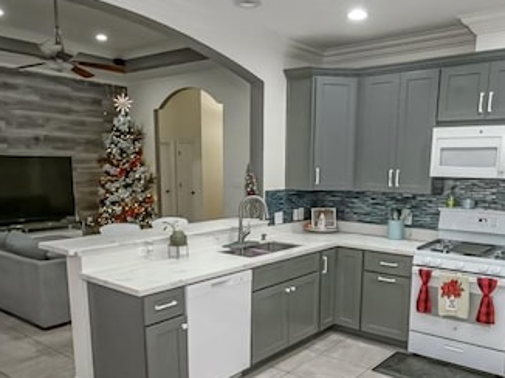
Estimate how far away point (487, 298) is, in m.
3.40
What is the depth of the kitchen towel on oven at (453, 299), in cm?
352.5
